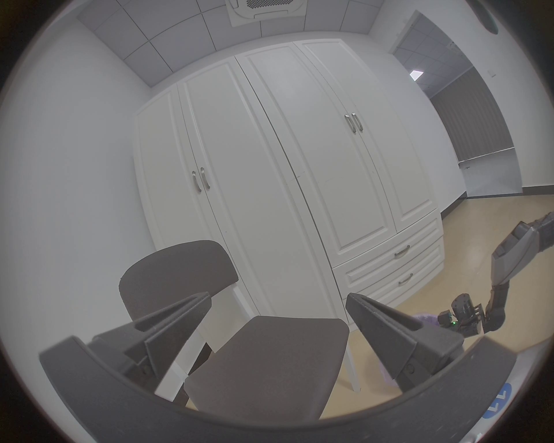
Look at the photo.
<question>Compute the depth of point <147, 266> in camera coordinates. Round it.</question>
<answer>Around 13 inches.</answer>
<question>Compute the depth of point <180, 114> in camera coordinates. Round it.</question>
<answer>Around 25 inches.</answer>
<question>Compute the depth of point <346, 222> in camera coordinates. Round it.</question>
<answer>Around 25 inches.</answer>
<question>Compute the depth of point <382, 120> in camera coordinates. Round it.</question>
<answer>Around 24 inches.</answer>
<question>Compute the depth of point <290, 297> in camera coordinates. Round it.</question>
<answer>Around 26 inches.</answer>
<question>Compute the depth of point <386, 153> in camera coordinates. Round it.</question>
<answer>Around 25 inches.</answer>
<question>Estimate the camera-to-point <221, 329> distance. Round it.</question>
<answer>Looks like 26 inches.</answer>
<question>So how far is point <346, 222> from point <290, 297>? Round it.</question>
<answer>Looks like 17 inches.</answer>
